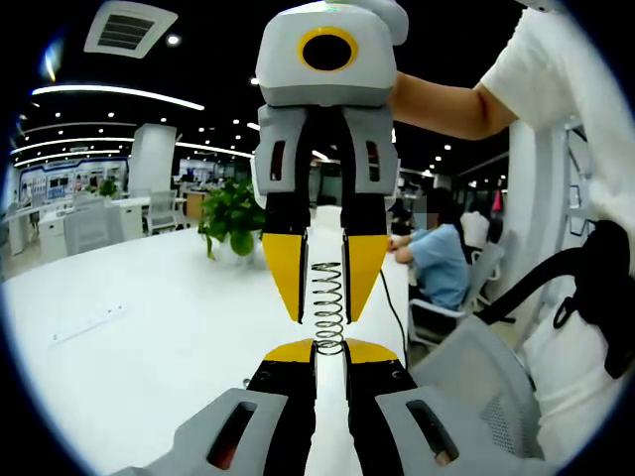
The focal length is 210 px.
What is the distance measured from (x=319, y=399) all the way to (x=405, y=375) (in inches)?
10.50

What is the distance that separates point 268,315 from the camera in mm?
448

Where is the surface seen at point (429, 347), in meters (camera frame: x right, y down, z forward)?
(0.593, 0.602, 0.990)

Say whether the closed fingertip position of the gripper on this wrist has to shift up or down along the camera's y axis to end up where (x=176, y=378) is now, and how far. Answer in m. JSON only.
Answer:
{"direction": "down", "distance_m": 0.157}

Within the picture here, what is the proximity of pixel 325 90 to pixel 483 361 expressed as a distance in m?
0.335

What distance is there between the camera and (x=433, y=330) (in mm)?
957

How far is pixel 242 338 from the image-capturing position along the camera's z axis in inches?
14.10

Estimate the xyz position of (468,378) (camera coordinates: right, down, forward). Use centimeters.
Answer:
(19.2, 18.3, 18.8)

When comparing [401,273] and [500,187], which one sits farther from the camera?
[500,187]

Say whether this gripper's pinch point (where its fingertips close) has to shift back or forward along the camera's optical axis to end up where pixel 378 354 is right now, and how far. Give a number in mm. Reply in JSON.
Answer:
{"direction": "back", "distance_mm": 32}

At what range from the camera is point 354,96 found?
0.102 metres

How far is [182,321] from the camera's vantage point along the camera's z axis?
35.1cm

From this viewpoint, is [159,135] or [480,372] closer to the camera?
[480,372]

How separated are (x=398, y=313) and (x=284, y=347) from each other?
19.69 inches

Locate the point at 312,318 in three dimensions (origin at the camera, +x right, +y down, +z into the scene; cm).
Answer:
(-3.1, 17.8, 46.6)

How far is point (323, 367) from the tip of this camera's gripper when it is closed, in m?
0.262

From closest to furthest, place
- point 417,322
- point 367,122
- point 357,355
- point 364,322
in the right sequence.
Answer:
point 357,355, point 367,122, point 364,322, point 417,322

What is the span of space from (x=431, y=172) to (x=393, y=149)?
239.74 inches

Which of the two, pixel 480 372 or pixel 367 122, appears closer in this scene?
pixel 367 122

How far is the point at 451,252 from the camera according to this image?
0.907 m

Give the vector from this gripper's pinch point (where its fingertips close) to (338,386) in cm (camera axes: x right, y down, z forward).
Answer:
(1.8, 17.4, 16.7)

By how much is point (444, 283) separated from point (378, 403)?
1102mm

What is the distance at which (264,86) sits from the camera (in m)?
0.090

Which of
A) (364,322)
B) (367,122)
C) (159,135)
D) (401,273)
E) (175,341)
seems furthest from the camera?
(159,135)

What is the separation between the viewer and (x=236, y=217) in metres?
0.555

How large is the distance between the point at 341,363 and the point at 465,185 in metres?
5.621

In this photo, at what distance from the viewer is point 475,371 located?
186mm
